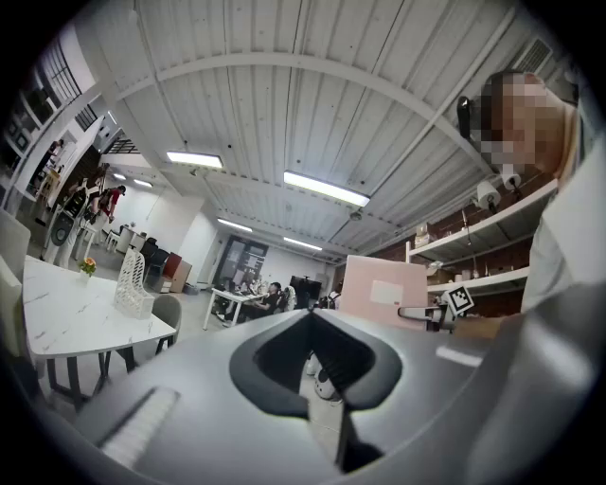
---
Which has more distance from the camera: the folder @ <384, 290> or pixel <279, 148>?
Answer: Pixel <279, 148>.
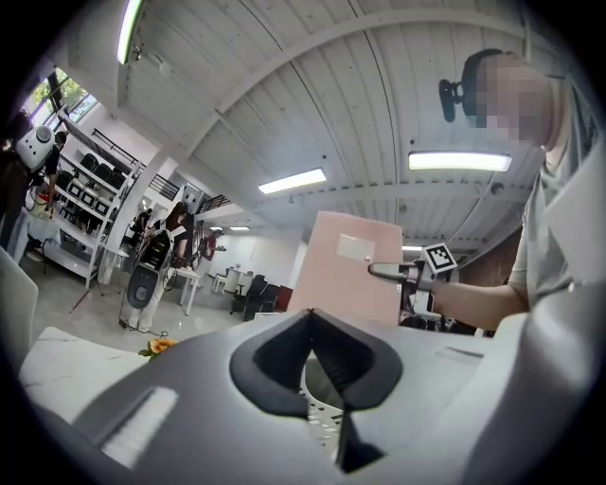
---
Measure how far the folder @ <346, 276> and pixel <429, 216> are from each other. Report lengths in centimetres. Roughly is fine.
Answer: 319 centimeters.
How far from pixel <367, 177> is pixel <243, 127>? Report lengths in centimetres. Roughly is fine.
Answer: 201 centimeters.
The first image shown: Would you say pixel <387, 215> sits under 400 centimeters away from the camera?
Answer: Yes.
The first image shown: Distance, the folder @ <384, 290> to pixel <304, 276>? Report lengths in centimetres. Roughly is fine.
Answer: 479 centimeters.
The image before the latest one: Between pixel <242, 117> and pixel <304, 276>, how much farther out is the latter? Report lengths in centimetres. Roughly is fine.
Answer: 352 centimeters.
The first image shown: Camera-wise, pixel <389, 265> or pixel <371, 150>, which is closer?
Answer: Pixel <389, 265>.
